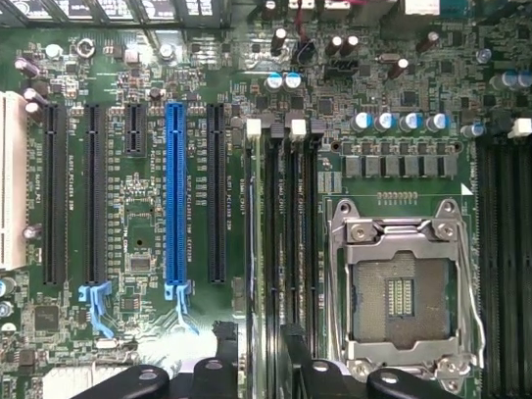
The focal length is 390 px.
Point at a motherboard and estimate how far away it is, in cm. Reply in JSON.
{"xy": [203, 216], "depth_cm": 20.0}
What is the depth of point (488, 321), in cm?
20.1
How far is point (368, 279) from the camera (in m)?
0.199
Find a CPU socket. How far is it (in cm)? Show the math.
Position in the image: (401, 307)
Opposite edges: (327, 295), (473, 295)
Size in the image = 473 − 327 = 146 px
Actual size ≈ 7.7 cm
Distance from the camera = focal length × actual size / size in the image = 390 × 7.7 / 146 = 20.6 cm
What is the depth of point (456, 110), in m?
0.207
